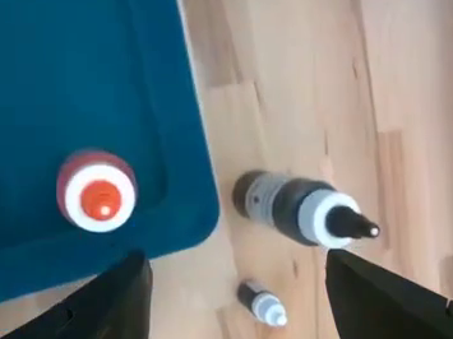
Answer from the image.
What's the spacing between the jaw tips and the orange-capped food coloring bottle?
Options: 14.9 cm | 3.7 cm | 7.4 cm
7.4 cm
